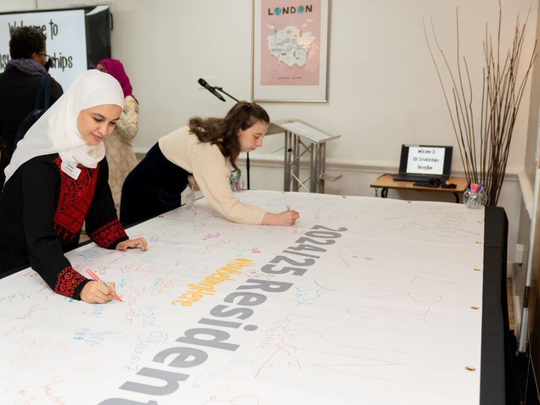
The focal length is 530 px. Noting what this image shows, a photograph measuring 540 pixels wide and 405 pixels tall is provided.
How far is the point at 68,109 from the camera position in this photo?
5.07ft

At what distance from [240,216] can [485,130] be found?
223 centimetres

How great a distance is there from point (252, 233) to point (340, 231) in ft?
1.18

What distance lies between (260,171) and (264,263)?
2.72 meters

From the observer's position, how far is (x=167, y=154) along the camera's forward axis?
2407 mm

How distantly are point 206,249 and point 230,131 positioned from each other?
0.59 metres

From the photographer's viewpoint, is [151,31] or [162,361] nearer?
[162,361]

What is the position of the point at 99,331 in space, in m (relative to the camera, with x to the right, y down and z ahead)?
(-0.38, 0.29, 1.19)

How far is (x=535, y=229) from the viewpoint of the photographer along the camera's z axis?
7.97 ft

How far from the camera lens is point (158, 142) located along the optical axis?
2474 mm

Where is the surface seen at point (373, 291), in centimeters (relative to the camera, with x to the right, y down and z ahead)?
(29, 25, 147)

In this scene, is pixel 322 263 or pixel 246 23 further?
pixel 246 23

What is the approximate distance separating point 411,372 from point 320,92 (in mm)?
3242

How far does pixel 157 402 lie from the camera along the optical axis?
3.00 ft

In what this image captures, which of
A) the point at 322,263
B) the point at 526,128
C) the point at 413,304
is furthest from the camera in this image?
the point at 526,128

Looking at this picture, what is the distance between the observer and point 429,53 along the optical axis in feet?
12.3

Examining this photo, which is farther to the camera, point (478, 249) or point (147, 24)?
point (147, 24)

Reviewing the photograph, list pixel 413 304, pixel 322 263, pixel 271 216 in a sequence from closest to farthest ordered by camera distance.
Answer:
1. pixel 413 304
2. pixel 322 263
3. pixel 271 216

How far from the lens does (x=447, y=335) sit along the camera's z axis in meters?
1.20

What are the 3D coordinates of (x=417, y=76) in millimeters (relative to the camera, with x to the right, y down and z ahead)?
(1056, -904, 3794)

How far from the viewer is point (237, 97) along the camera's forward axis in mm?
4328

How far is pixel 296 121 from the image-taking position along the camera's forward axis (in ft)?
12.6

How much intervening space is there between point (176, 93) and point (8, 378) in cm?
374
